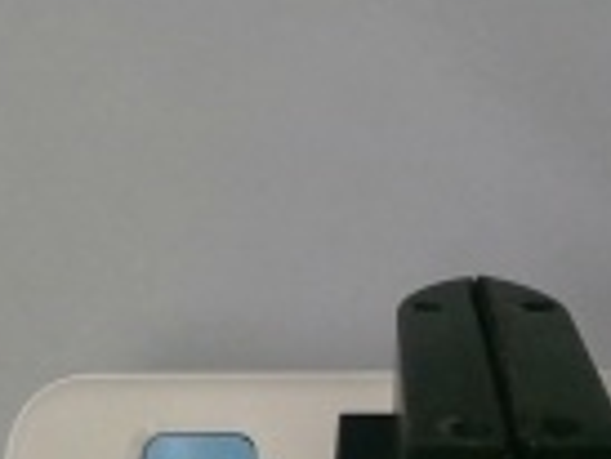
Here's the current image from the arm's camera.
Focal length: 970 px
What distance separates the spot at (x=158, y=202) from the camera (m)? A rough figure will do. 0.20m.
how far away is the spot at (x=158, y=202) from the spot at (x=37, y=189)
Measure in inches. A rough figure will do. 1in.
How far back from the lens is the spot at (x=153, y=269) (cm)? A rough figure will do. 19cm.
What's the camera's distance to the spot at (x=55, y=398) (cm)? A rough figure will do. 15cm.
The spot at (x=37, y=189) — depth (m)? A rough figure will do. 0.20m.
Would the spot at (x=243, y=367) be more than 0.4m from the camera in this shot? No.
